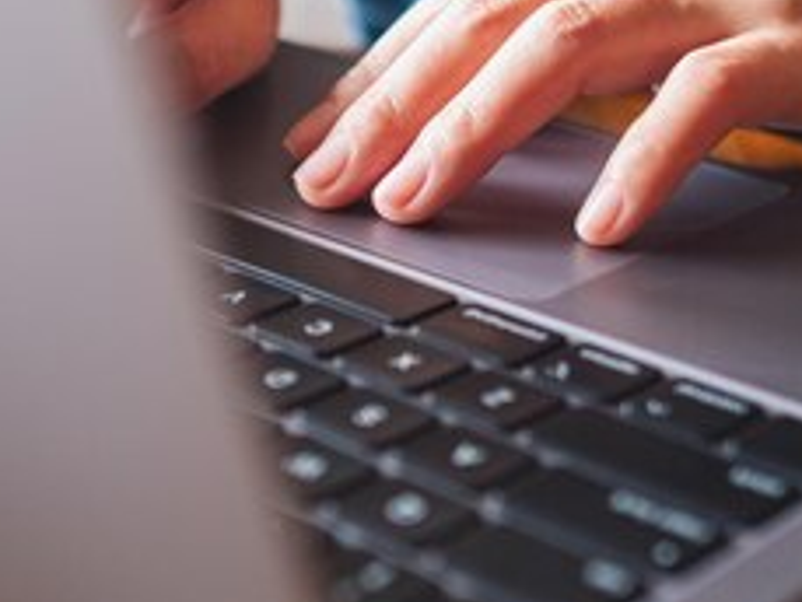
**depth of the laptop trackpad at (527,218)
Reply in plain English.**
The distance between the lens and the laptop trackpad at (527,218) is 52.6cm.

**For my depth test, please say which of the laptop keyboard at (488,467) and the spot at pixel (15,5) is the farther object. Reply in plain English.**
As for the laptop keyboard at (488,467) and the spot at pixel (15,5), the farther away is the laptop keyboard at (488,467).

**Depth estimate for the keyboard key at (667,467), please. Reply in plain English.**
The keyboard key at (667,467) appears at a camera distance of 42.8cm.

**Is the spot at pixel (169,502) nearer the camera than the spot at pixel (429,554), or is it the reverse? Reply in plain English.**
In this photo, of the spot at pixel (169,502) and the spot at pixel (429,554), the one closer to the camera is the spot at pixel (169,502).

**What's the camera's distance to the spot at pixel (744,502)? Reply in plain English.**
The z-distance from the camera to the spot at pixel (744,502) is 42.0cm.

